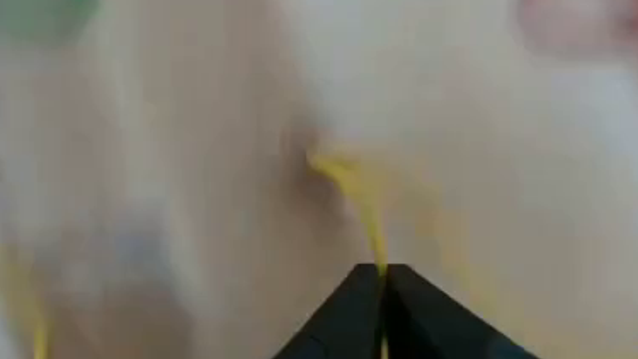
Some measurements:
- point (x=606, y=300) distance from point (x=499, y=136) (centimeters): 5.3
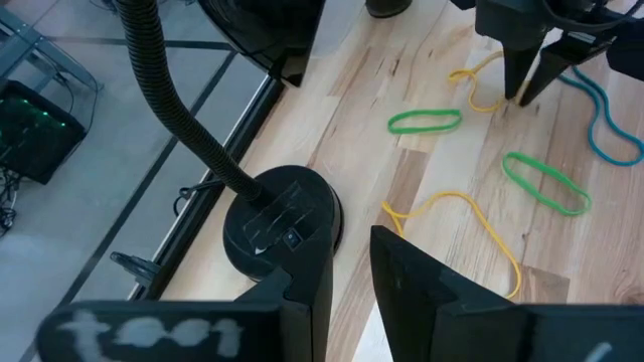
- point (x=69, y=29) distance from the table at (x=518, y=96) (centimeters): 430.2
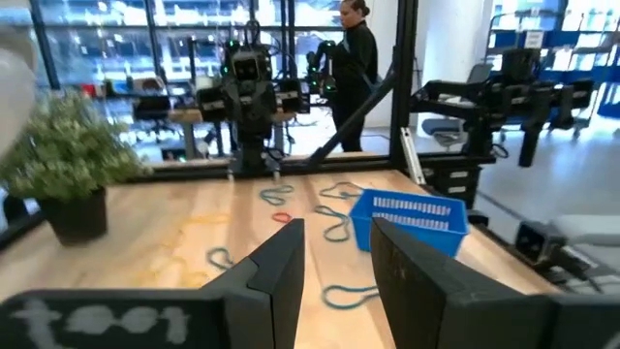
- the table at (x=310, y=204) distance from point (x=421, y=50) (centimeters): 375.1
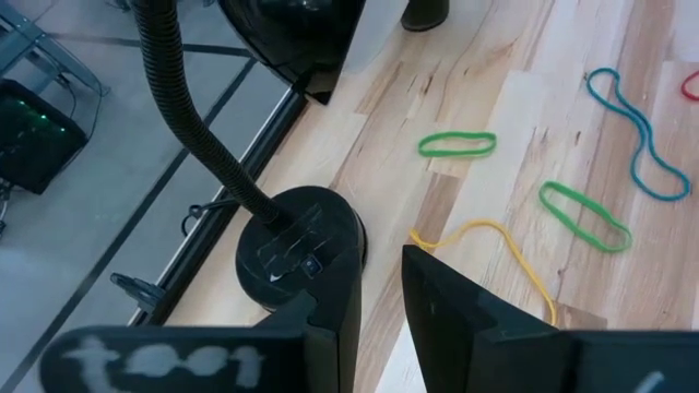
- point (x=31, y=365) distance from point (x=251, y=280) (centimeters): 182.1
